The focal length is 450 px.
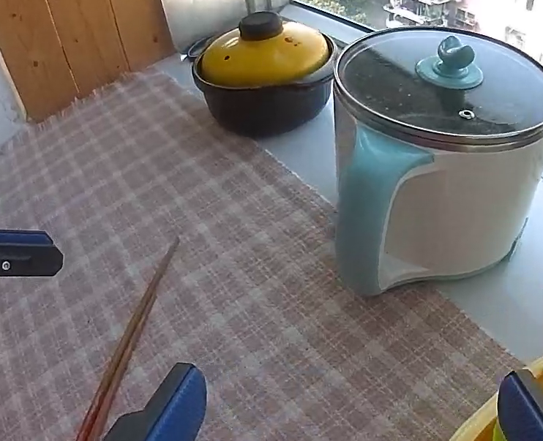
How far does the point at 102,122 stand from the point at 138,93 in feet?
0.244

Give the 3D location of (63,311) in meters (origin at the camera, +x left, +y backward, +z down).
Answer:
(0.199, -0.387, 0.081)

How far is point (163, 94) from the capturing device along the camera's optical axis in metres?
0.615

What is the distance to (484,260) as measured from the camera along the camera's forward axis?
324 mm

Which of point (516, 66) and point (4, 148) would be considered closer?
point (516, 66)

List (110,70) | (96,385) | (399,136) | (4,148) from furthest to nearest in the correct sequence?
(110,70)
(4,148)
(96,385)
(399,136)

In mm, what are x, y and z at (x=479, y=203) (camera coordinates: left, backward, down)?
(-138, -277, -12)

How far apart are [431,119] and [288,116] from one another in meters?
0.250

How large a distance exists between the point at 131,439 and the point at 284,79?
0.421 metres

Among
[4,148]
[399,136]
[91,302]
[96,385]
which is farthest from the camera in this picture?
[4,148]

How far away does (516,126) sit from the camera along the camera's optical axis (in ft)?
0.803

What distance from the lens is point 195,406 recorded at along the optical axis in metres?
0.108

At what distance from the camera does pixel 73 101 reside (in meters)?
0.659

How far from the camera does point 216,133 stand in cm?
52.7

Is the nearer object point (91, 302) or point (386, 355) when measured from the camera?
point (386, 355)

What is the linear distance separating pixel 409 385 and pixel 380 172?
0.507ft

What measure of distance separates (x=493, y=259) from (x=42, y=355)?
0.399 m

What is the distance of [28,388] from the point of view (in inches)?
13.24

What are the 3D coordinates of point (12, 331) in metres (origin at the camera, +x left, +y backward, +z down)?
(0.258, -0.380, 0.101)

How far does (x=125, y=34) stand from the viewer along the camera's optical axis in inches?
25.45

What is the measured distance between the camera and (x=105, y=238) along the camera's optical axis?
440mm

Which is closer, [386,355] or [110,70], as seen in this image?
[386,355]

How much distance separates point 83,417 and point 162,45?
582 millimetres
